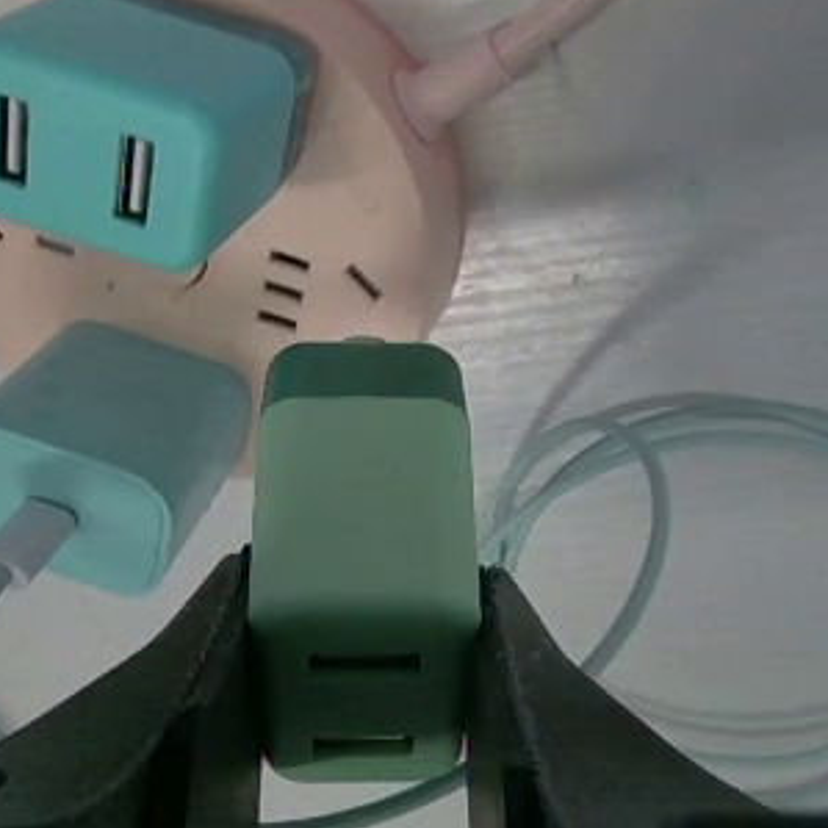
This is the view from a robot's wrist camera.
Operator: In the image, which direction should the teal plug block near [117, 425] be nudged to increase its distance from the dark green plug block near [364, 533], right or left?
Robot: Left.
Operator: Would the camera flash's light be stronger by the time it reached the dark green plug block near [364, 533] than at the teal plug block near [117, 425]?
Robot: Yes.
Operator: For a time-of-flight sensor at the lens, would the teal plug block near [117, 425] or the dark green plug block near [364, 533] return its echo earlier? Answer the dark green plug block near [364, 533] or the teal plug block near [117, 425].
Robot: The dark green plug block.
Operator: If the teal plug block near [117, 425] shifted slightly right in the frame, would the horizontal distance between the teal plug block near [117, 425] and the dark green plug block near [364, 533] shrink?
Robot: Yes.
